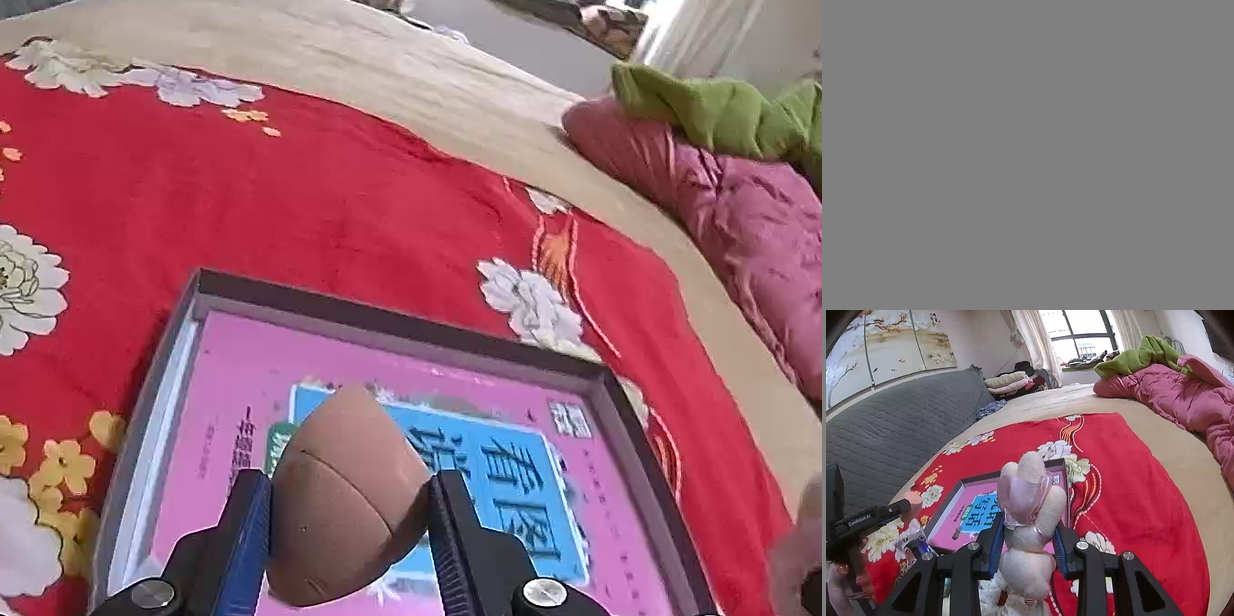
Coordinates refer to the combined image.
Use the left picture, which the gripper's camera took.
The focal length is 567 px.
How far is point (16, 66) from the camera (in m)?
0.459
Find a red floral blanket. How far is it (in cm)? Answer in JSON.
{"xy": [201, 188], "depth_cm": 42.6}
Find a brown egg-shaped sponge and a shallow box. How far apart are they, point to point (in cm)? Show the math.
Brown egg-shaped sponge: pixel (350, 504), depth ≈ 11.3 cm
Shallow box: pixel (410, 323), depth ≈ 36.2 cm
Difference in the image plane ≈ 5.8 cm
Depth difference = 36.2 - 11.3 = 24.9 cm
Distance = √(difference in the image plane² + depth difference²) = √(5.8² + 24.9²) = 25.6 cm
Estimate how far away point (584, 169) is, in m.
0.937
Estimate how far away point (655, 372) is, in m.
0.465
